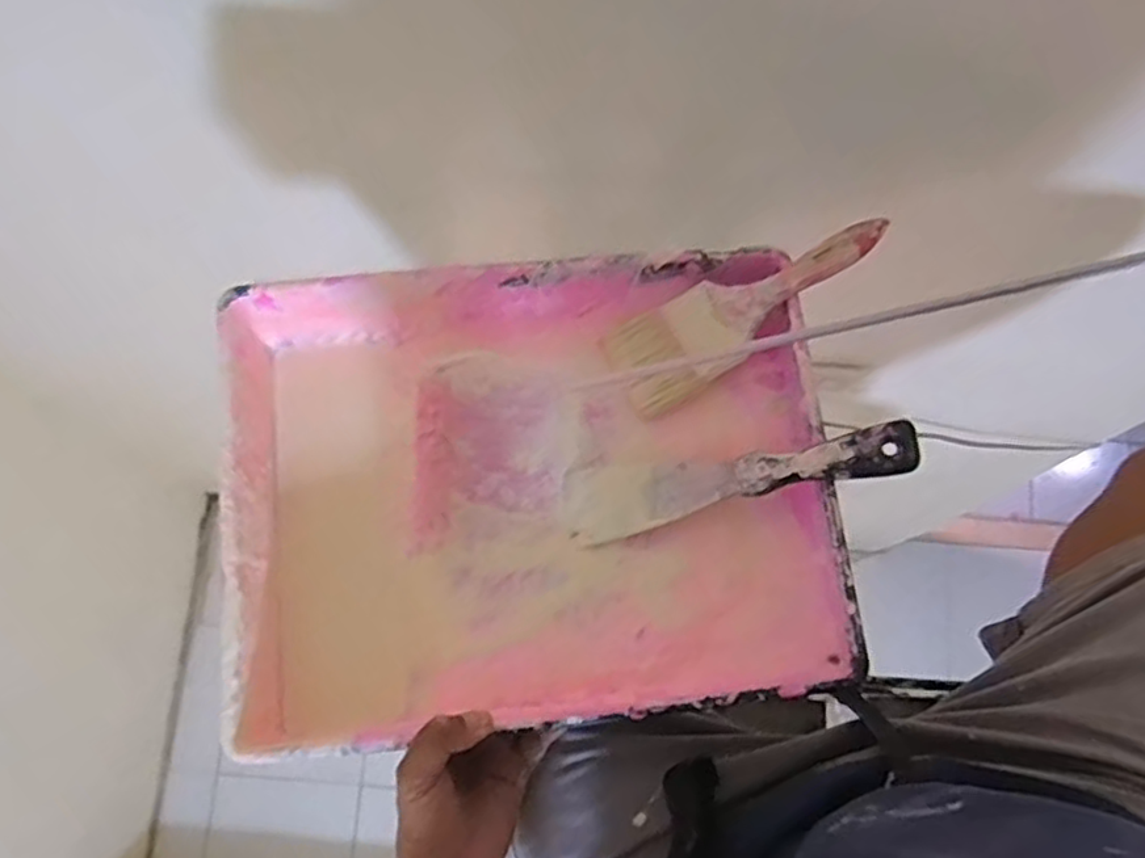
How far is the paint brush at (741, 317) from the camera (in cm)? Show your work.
Opposite edges: (615, 372), (889, 224)
Real size across the view: about 19.2 cm
Size in the image = sqrt((889 - 615)^2 + (372 - 224)^2) = 311 px
Focal length: about 800 px
Distance from the camera = focal length * real size / size in the image = 800 * 19.2 / 311 = 49.4 cm
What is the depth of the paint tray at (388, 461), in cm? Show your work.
Opposite edges: (224, 510), (840, 510)
Real size across the view: about 38.3 cm
Size in the image = 840 - 224 = 616 px
Distance from the camera = focal length * real size / size in the image = 800 * 38.3 / 616 = 49.7 cm
